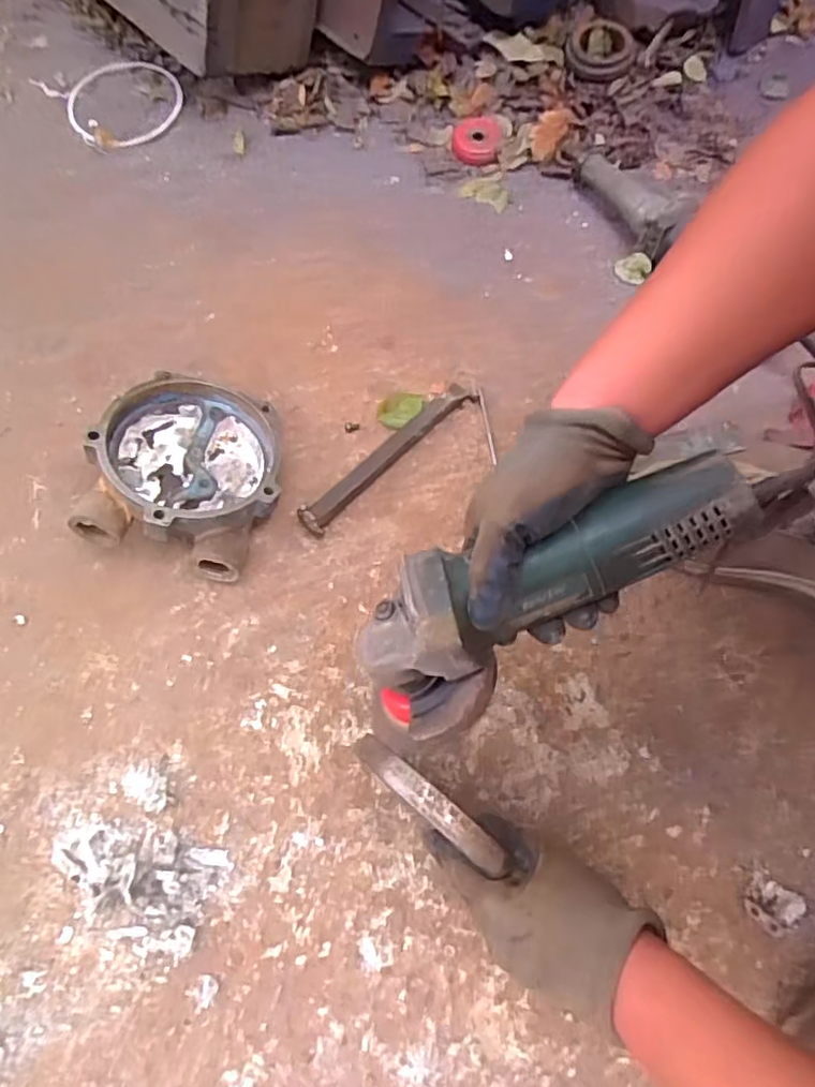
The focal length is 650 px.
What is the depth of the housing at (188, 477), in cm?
63.4
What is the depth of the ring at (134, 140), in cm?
86.5
